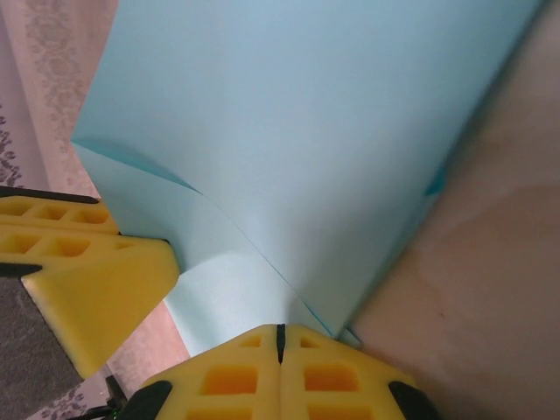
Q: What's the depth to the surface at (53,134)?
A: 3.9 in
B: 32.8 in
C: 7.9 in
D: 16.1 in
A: D
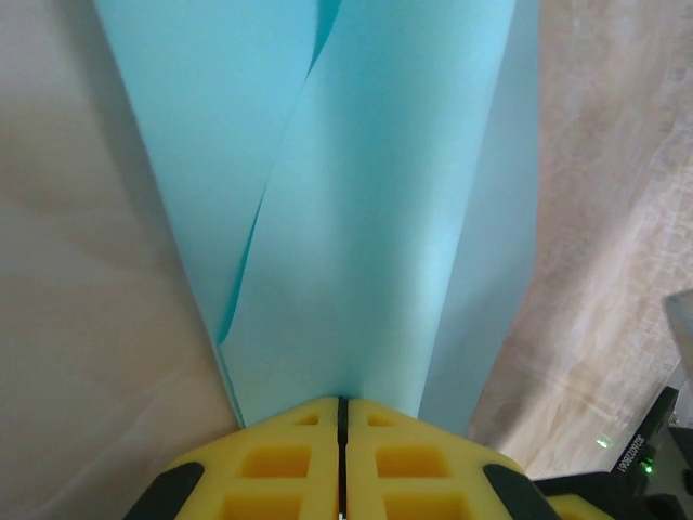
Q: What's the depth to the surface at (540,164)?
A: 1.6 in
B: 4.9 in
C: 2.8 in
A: B
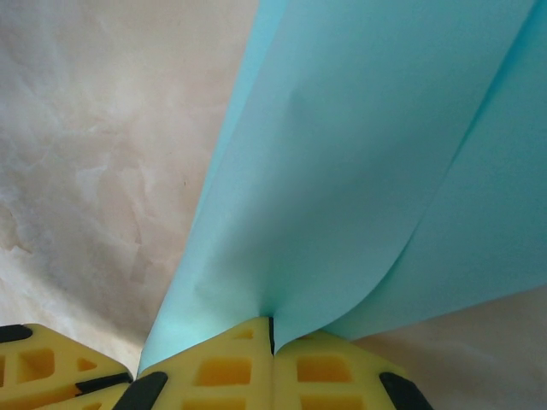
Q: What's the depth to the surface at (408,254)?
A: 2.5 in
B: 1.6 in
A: A
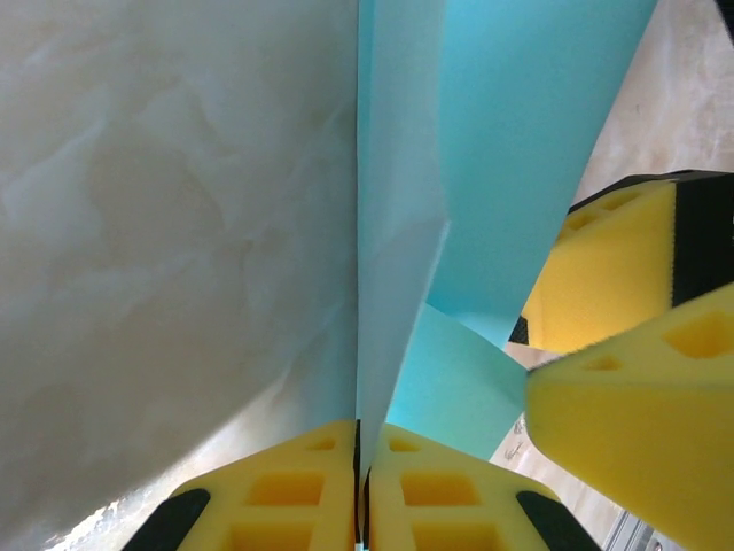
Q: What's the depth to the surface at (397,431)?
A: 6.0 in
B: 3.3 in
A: B
